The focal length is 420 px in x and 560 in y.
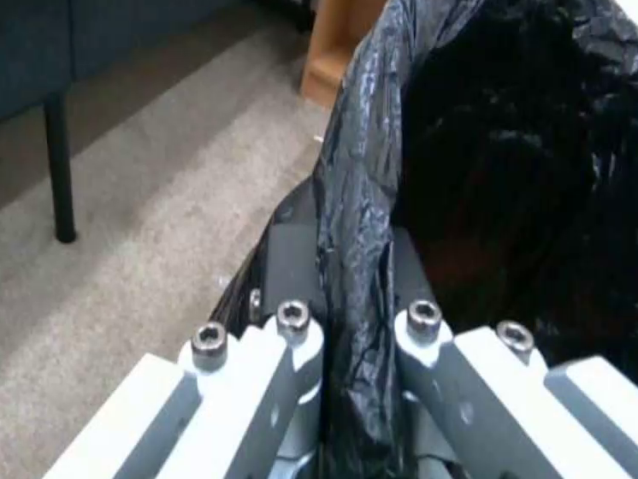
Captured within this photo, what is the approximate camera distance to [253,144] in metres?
0.859

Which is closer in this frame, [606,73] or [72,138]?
[606,73]

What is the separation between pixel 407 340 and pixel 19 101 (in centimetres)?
46.3

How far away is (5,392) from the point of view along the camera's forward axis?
0.438 metres

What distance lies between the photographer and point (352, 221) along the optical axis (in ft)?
0.338

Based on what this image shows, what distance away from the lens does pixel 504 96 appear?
18.8cm

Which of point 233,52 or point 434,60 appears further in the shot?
point 233,52

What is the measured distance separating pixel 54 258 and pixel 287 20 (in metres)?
1.009

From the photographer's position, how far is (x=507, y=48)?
0.564ft

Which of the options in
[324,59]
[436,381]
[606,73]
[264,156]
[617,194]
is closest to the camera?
[436,381]

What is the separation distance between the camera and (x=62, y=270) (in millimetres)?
544

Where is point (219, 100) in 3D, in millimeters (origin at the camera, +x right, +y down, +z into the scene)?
(-226, -236, 919)

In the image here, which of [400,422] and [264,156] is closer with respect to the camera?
[400,422]

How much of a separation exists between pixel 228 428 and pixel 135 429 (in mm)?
16

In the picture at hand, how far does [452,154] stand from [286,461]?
14.5cm

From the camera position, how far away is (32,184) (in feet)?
2.009

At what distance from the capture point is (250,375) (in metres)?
0.077

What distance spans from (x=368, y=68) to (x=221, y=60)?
39.35 inches

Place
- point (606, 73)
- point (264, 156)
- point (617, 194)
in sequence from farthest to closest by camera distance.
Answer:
point (264, 156), point (617, 194), point (606, 73)

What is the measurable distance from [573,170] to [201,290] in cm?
49.6

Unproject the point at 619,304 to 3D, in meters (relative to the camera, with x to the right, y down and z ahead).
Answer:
(0.145, 0.024, 0.210)

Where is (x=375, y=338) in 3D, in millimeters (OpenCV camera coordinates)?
(12, 16, 93)

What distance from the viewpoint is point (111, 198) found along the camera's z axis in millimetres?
646
